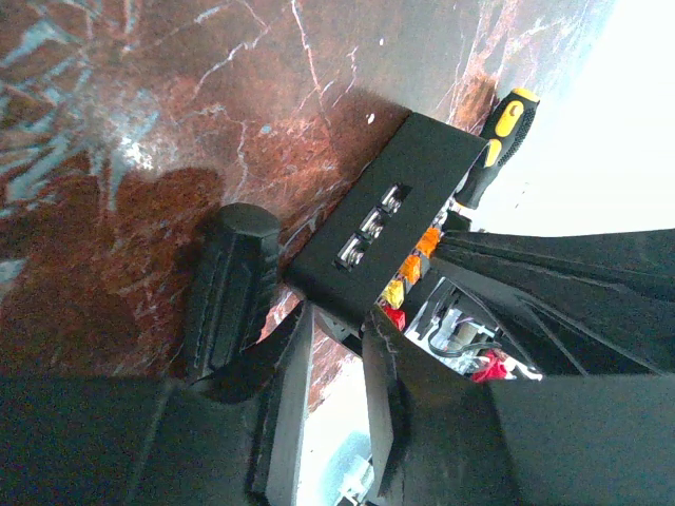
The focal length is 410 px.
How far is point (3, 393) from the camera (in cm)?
3.3
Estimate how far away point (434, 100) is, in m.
0.177
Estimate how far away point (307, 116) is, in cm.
11.0
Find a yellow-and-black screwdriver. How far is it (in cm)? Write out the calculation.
Pixel: (507, 125)
Edge pixels: (464, 206), (526, 89)
Span in the image = sqrt((526 - 464)^2 + (206 - 89)^2) = 132 px
True span ≈ 8.1 cm
Distance from the camera = focal length * true span / span in the image = 410 * 8.1 / 132 = 25.2 cm
